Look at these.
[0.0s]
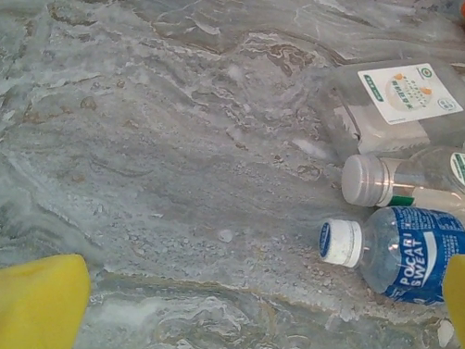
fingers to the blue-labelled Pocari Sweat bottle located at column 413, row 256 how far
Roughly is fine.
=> Approximately 173 millimetres.
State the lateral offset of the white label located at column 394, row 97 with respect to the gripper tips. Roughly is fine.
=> Close to 115 millimetres to the right.
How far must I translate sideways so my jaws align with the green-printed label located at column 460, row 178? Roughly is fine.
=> Looks like 148 millimetres to the right.
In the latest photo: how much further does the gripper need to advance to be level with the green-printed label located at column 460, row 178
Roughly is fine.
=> Around 167 millimetres to go.
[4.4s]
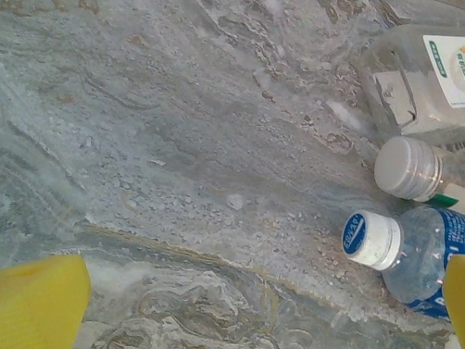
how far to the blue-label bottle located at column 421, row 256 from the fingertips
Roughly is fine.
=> Close to 145 millimetres.
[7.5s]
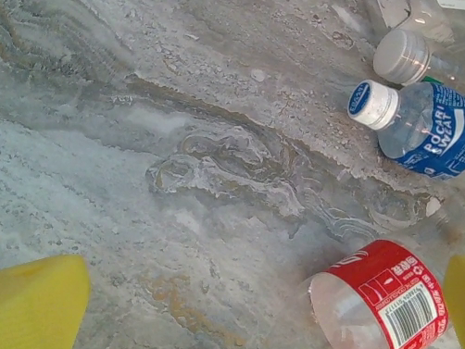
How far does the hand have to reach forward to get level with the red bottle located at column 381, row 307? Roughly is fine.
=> The red bottle located at column 381, row 307: 57 millimetres.
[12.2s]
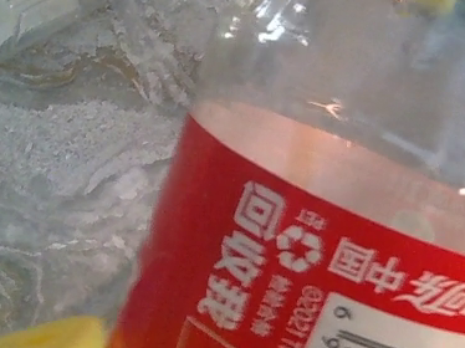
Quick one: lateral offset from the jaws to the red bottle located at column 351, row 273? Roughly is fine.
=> Estimate: 7 millimetres to the right.
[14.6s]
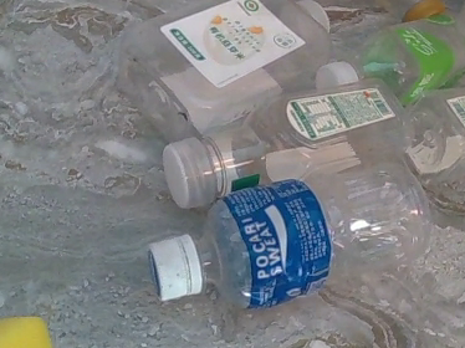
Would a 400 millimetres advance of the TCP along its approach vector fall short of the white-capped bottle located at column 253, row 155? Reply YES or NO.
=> NO
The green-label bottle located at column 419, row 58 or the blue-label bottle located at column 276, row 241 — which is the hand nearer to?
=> It's the blue-label bottle.
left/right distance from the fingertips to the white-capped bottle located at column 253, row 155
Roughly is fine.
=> 21 millimetres to the left.
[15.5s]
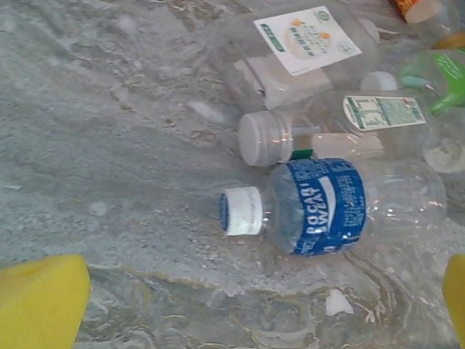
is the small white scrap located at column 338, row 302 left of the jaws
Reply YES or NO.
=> NO
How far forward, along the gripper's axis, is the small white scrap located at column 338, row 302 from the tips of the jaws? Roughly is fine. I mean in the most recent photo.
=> Close to 117 millimetres.
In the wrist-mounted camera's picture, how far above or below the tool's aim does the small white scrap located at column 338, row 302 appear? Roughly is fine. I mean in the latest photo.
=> It's 147 millimetres down.
